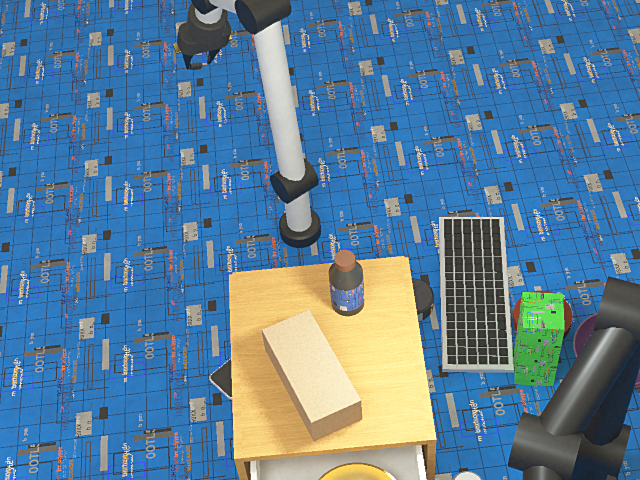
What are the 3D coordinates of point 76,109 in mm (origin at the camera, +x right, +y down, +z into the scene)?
(-553, -296, 2527)

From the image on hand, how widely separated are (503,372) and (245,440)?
2.121ft

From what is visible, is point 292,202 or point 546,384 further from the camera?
point 292,202

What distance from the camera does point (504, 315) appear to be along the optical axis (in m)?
2.094

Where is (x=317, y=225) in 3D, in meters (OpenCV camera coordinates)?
(-0.005, -0.029, 2.232)

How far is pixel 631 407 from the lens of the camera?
6.490 feet

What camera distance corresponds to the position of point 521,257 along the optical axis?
219.5cm

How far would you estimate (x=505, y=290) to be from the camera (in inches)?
83.95

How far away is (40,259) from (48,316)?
5.76 inches

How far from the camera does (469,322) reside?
2089 mm

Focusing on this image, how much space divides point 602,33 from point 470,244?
2.325 feet

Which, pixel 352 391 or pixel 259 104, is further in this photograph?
pixel 259 104

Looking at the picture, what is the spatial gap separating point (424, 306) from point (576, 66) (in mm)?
767

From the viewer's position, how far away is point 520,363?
6.439 feet

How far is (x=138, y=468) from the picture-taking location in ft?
6.445

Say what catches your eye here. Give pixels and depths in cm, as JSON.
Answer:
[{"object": "keyboard", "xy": [474, 295], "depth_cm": 213.0}]

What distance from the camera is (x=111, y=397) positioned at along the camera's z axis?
6.748 feet

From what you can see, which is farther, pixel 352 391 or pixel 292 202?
pixel 292 202
